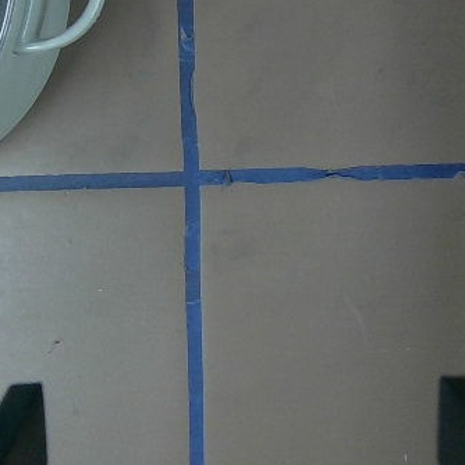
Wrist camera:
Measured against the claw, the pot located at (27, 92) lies left.
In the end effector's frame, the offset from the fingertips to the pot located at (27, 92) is 0.095 m left, 0.073 m up and 0.177 m forward.
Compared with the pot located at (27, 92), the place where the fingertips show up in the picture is lower.
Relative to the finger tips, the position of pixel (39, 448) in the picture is lower.
